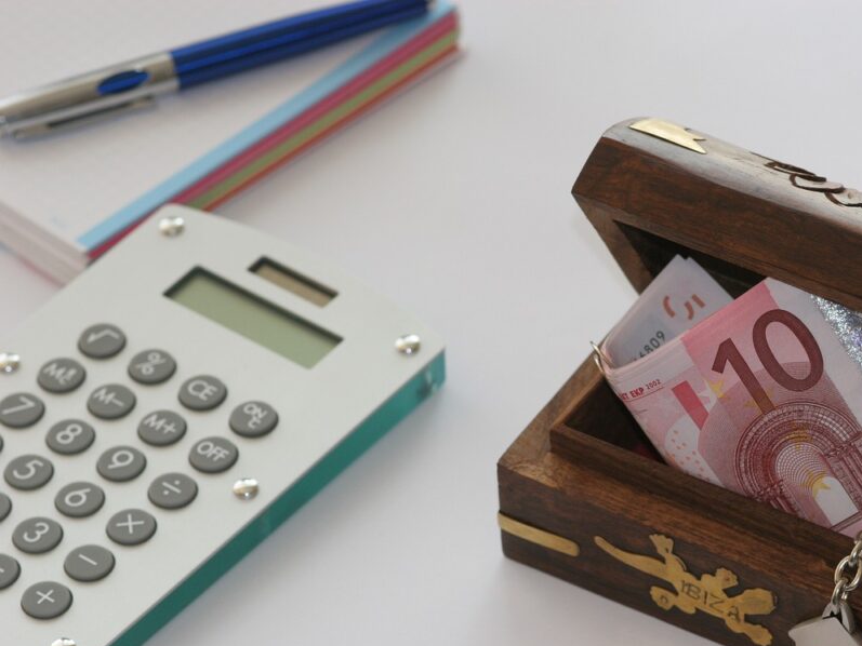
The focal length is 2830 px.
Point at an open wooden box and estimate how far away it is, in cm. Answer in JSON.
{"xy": [765, 548], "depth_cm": 71.8}
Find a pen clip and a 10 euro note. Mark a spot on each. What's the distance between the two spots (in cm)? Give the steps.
Pen clip: pixel (75, 119), depth ≈ 88.6 cm
10 euro note: pixel (799, 408), depth ≈ 71.6 cm
Offset in the image plane ≈ 23.0 cm
Depth offset = 88.6 − 71.6 = 17.0 cm
Distance = √(offset in the image plane² + depth offset²) = √(23.0² + 17.0²) = 28.6 cm
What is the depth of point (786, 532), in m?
0.715
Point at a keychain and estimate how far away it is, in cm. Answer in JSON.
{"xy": [841, 642], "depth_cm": 70.3}
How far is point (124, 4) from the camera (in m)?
0.920
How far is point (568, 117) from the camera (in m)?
0.909
